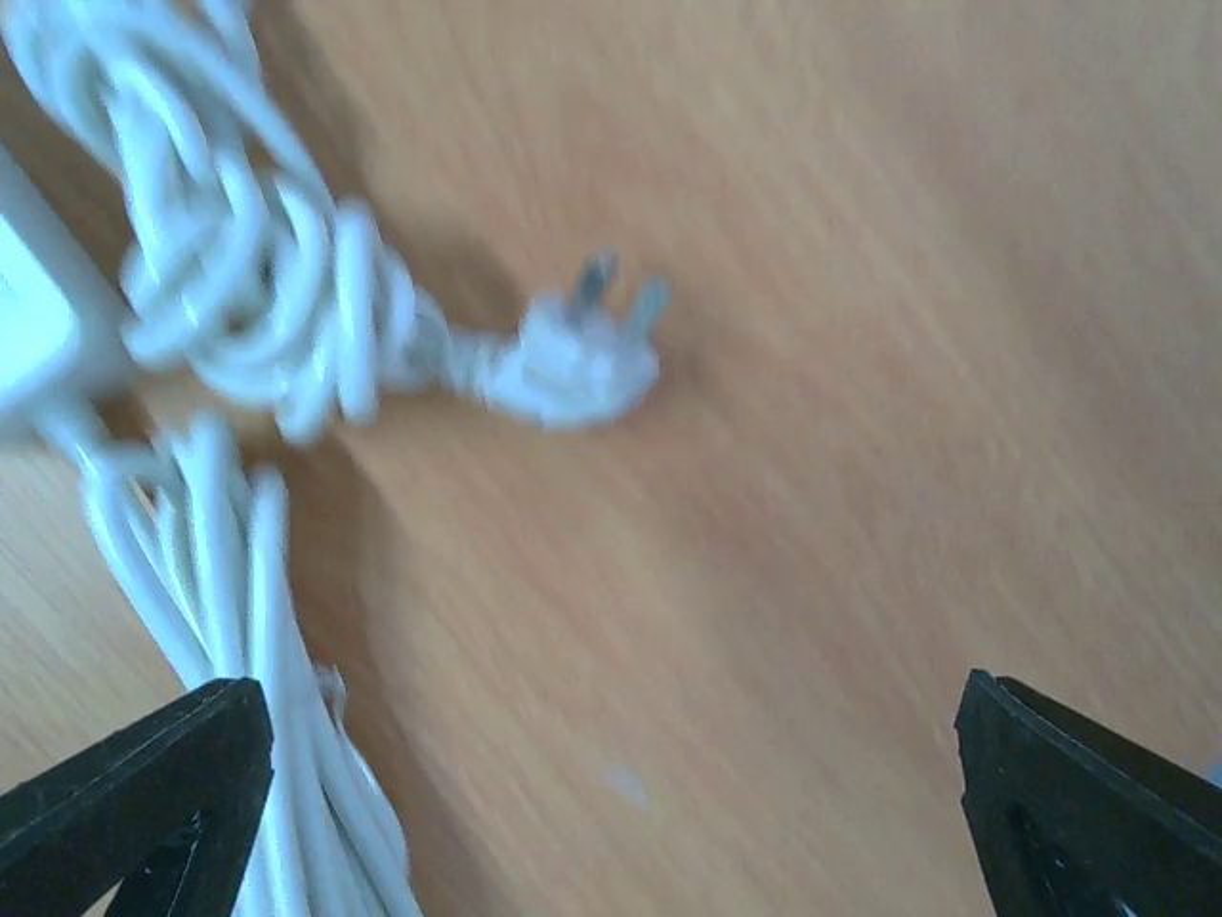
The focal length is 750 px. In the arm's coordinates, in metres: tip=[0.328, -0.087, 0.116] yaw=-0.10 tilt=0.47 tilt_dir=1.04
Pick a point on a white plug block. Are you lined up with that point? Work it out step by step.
White plug block: pixel (62, 314)
Where the gripper would land: (526, 564)
Offset right in the image ≈ -0.105 m
Offset up in the image ≈ 0.062 m
Image right, in the arm's axes = (cos(yaw), sin(yaw)) = (cos(-0.10), sin(-0.10)) = (0.995, -0.100)
Image up, in the arm's axes = (-sin(yaw), cos(yaw)) = (0.100, 0.995)
Move = offset right × image right + offset up × image up = -0.105 × (0.995, -0.100) + 0.062 × (0.100, 0.995) = (-0.098, 0.072) m
Goal = tip + move = (0.328, -0.087) + (-0.098, 0.072) = (0.230, -0.015) m
Distance to move = √((-0.098)² + 0.072²) = 0.122 m
Lined up (within 0.02 m)? 0.122 ≥ 0.02, so no
